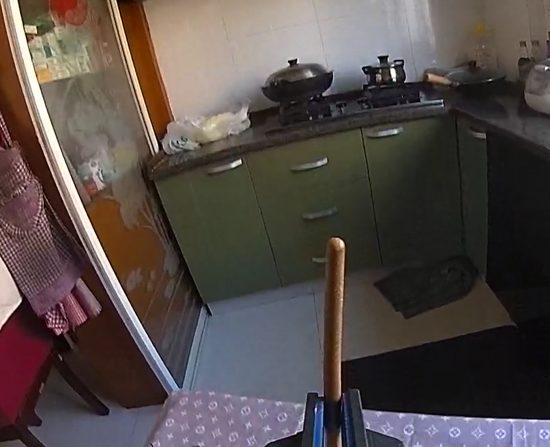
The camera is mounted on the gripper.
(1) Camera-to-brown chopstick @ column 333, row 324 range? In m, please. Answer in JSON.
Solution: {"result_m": 0.11}
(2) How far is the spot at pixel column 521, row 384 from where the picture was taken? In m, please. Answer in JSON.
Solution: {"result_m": 1.09}
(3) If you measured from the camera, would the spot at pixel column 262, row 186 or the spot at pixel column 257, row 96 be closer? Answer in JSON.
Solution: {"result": "spot at pixel column 262, row 186"}
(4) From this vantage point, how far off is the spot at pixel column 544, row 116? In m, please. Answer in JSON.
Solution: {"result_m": 1.15}
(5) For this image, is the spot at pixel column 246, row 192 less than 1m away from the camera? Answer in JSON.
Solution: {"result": false}
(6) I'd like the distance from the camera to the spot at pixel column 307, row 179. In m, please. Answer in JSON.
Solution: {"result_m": 1.66}
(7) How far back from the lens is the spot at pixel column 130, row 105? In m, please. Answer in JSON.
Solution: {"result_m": 1.64}
